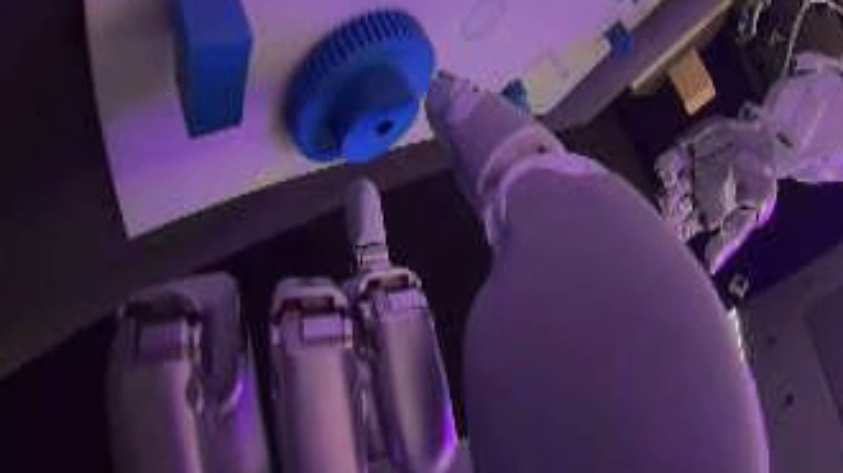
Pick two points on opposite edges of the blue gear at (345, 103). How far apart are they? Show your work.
True size: about 5.8 cm
Edge pixels: (300, 149), (421, 28)
Apparent size = sqrt((421 - 300)^2 + (149 - 28)^2) = 171 px
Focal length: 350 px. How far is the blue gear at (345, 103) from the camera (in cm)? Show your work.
Distance from the camera = focal length * true size / apparent size = 350 * 5.8 / 171 = 11.9 cm
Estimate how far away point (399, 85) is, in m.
0.117
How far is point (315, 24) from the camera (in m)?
0.093
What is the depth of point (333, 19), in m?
0.097
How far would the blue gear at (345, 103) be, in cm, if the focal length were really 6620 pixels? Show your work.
Distance from the camera = focal length * true size / apparent size = 6620 * 5.8 / 171 = 224.5 cm
